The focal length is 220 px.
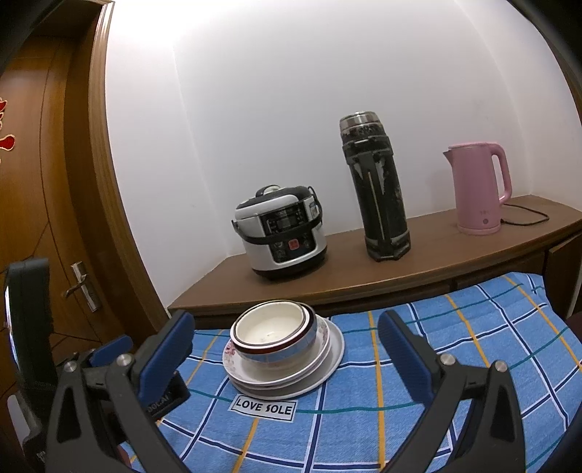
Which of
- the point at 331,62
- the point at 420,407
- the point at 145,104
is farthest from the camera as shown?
the point at 331,62

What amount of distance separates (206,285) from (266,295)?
260 millimetres

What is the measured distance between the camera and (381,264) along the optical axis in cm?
45.7

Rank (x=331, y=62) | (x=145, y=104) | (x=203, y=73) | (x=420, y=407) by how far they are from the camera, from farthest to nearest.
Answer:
(x=203, y=73), (x=331, y=62), (x=145, y=104), (x=420, y=407)

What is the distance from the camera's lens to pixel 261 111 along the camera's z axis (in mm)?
707

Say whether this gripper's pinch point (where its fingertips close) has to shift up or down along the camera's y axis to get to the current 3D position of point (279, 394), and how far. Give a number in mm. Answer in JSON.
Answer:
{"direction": "down", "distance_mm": 160}

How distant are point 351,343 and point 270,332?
5.17 inches

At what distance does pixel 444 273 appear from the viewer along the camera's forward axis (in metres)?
0.352

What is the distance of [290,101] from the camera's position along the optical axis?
0.672 meters

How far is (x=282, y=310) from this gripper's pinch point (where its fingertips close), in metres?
0.222

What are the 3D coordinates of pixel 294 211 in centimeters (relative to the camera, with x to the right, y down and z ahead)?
(2.2, -8.2, 48.8)

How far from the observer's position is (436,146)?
1.943 feet

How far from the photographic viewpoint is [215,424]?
226 mm

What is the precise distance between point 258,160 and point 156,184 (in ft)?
1.221

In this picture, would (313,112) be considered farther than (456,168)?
Yes

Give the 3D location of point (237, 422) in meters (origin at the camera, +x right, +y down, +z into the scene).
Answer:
(-0.063, 0.234, 0.227)

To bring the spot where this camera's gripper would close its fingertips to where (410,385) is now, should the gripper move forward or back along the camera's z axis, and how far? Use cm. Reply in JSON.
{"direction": "back", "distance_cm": 6.3}

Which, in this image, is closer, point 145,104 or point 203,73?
point 145,104

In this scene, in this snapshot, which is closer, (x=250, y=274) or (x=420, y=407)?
(x=420, y=407)

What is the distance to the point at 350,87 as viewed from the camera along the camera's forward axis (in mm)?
605

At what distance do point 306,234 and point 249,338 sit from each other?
0.275 meters

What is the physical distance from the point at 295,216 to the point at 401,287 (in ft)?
0.889

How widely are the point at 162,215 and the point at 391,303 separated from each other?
0.658 meters

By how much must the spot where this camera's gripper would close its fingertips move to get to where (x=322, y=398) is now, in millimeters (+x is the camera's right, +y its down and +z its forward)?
(50, 160, 113)

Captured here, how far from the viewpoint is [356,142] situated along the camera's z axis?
1.312ft

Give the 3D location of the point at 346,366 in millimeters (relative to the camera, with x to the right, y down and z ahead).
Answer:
(90, 170, 282)

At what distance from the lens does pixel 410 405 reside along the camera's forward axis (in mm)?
181
